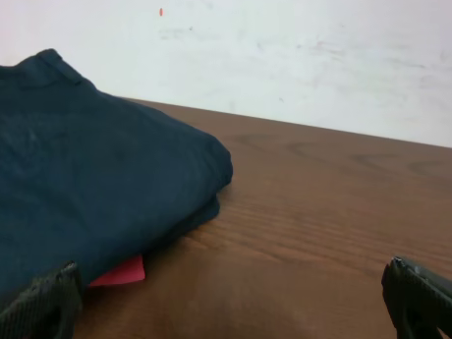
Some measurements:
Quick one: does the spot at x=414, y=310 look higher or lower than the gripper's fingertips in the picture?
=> lower
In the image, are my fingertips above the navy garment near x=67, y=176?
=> no
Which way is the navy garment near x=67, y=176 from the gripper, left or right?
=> left
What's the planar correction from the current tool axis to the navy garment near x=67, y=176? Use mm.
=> left by 110, down by 28
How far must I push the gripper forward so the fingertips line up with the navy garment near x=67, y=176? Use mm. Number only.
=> 113
